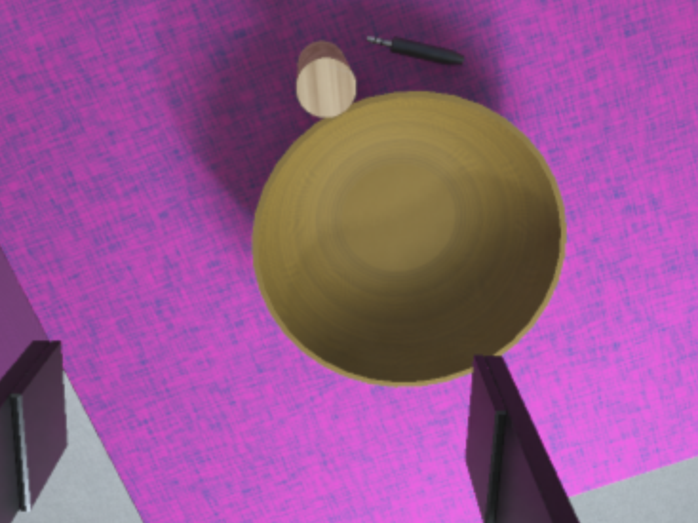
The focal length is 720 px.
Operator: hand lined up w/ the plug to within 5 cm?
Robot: No
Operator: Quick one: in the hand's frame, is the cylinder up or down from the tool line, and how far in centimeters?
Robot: 4.0 cm up
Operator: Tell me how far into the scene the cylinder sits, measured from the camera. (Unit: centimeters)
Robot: 30.2 cm
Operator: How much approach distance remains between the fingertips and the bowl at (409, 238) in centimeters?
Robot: 25.2 cm
